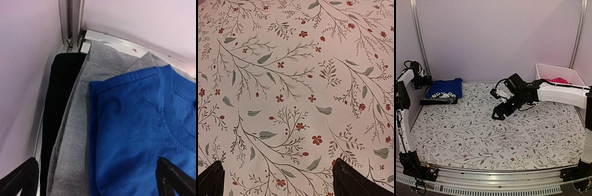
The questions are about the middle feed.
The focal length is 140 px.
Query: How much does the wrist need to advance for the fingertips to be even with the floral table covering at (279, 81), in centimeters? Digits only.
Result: 17.0
